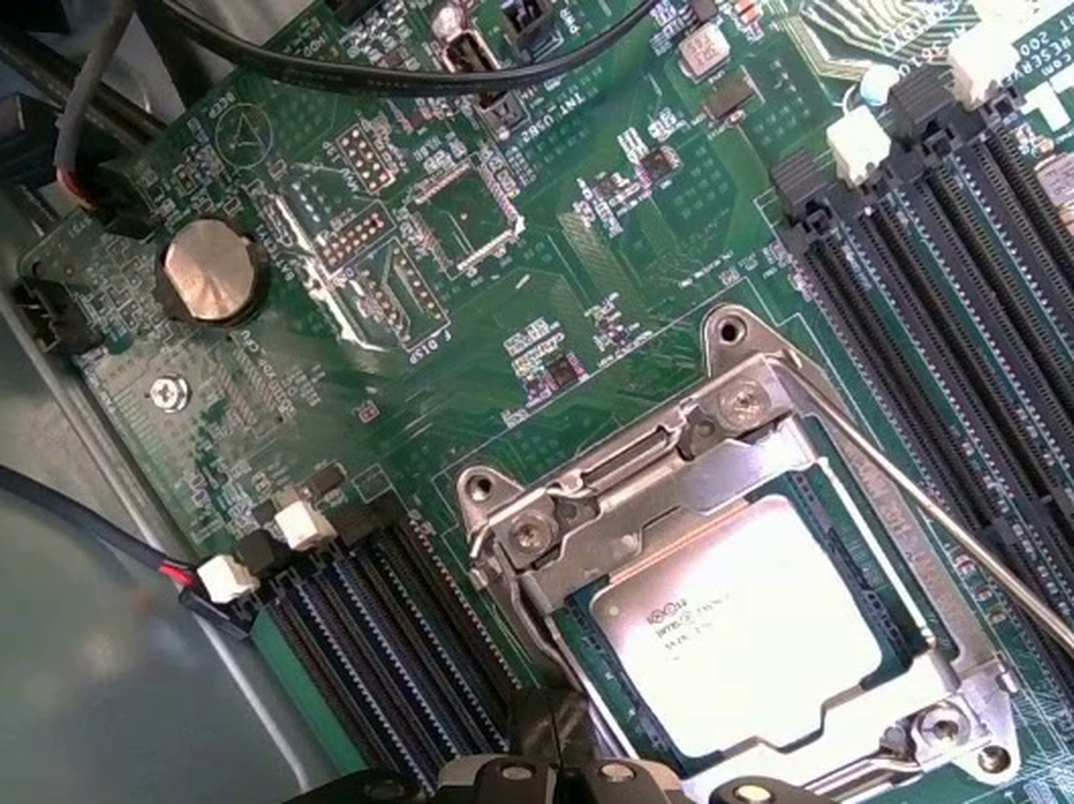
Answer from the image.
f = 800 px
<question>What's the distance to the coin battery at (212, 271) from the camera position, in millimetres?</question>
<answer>Around 160 mm.</answer>
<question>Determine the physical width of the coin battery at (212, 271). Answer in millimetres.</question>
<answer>Around 19 mm.</answer>
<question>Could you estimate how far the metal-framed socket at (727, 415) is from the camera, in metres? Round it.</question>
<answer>Around 0.14 m.</answer>
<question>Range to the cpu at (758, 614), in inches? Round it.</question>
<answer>Around 6 in.</answer>
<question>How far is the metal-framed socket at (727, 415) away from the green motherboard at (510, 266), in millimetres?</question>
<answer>Around 49 mm.</answer>
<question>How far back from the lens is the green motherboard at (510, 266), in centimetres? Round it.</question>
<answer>Around 15 cm.</answer>
